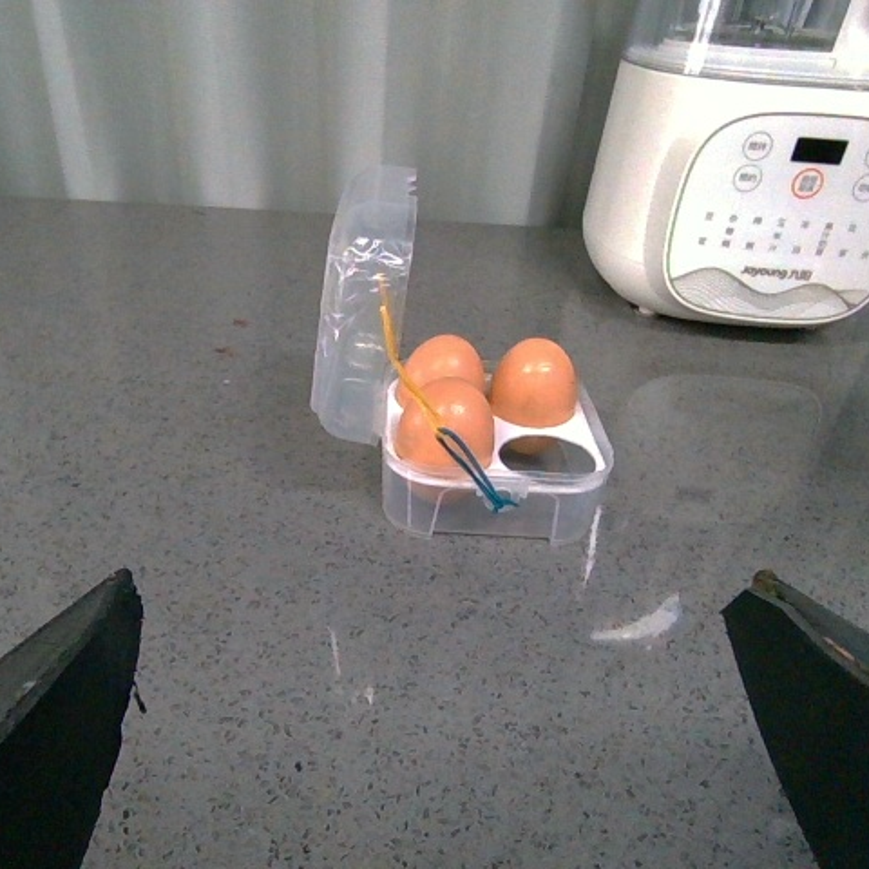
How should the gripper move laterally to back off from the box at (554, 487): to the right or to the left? Left
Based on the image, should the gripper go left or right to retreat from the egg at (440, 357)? Left
